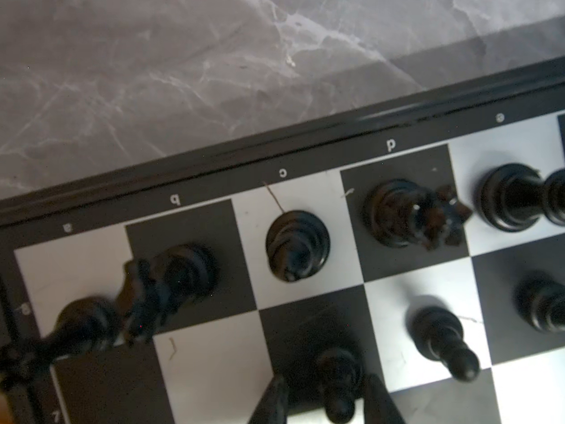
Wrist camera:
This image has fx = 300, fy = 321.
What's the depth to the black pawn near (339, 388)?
81 mm
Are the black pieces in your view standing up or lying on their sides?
Standing upright
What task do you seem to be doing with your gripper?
Moving a chess piece
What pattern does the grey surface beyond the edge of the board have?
Marbled
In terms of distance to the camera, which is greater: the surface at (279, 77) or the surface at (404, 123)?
The surface at (279, 77)
